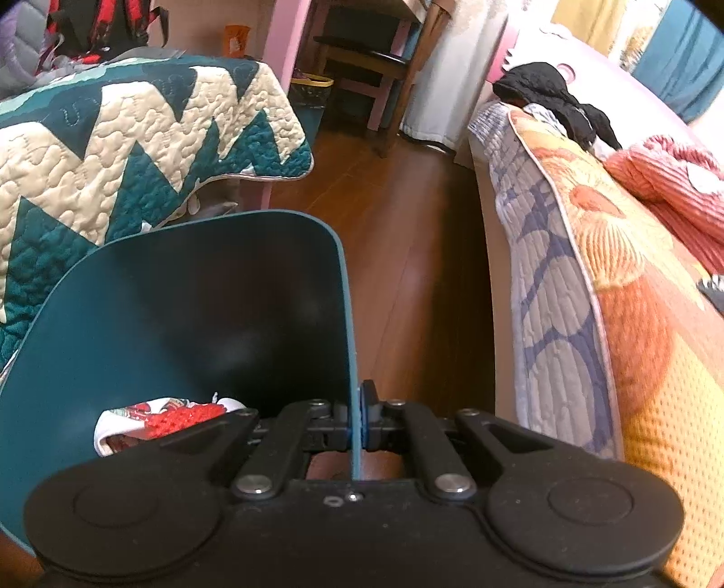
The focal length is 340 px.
(1) i need the depth for pixel (x=93, y=317)
[mm]
Solution: 195 millimeters
(2) If I drew a straight line from pixel (x=314, y=152) to pixel (x=313, y=239), how long would it be in mm?
Solution: 1107 millimeters
(3) From this vantage point, how far off is pixel (x=313, y=239) in mm?
Solution: 187 millimeters
